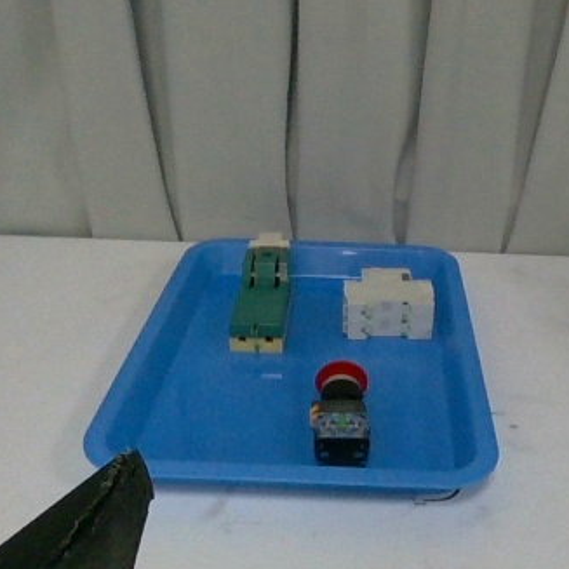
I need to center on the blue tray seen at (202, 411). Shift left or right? Left.
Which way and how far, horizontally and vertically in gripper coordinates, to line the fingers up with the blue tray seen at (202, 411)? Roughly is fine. Left by 0.12 m and down by 0.25 m.
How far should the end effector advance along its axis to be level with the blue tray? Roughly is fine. 0.33 m.
